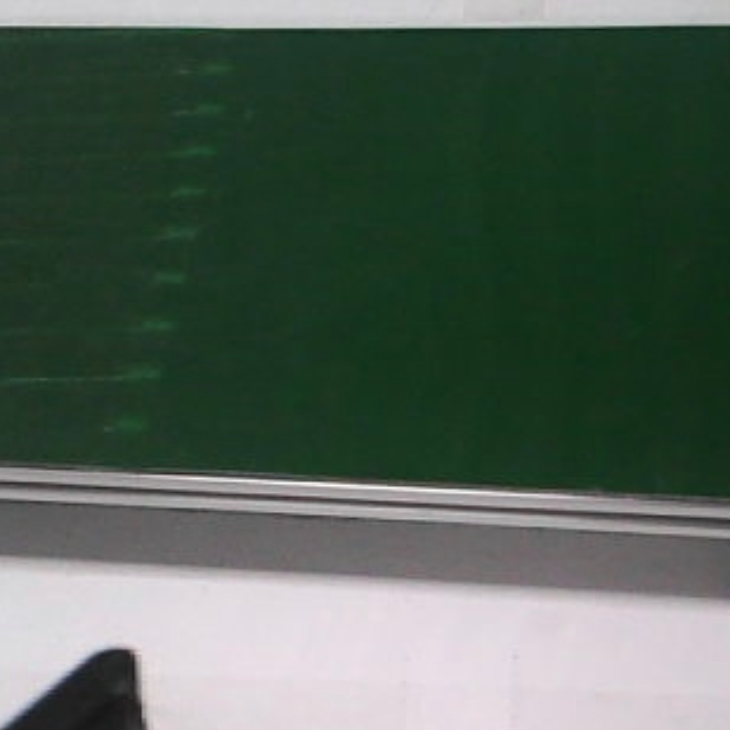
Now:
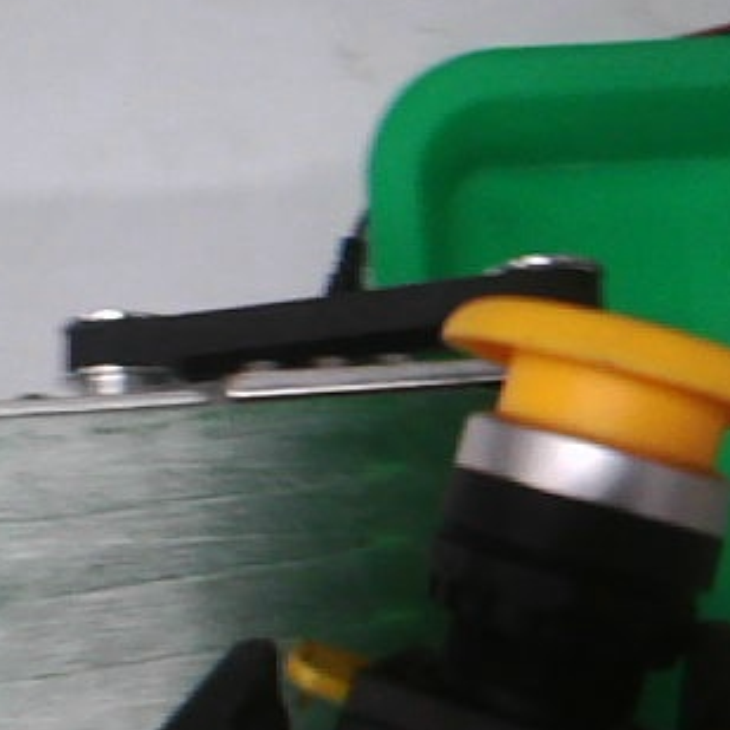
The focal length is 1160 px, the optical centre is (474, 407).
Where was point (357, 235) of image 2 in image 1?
out of view
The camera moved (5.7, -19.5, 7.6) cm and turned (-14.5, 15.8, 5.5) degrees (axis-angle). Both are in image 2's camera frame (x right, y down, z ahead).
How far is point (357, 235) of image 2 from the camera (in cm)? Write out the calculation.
Same point in image 1: out of view, so can't triangulate
Estimated depth ~ 31.7 cm
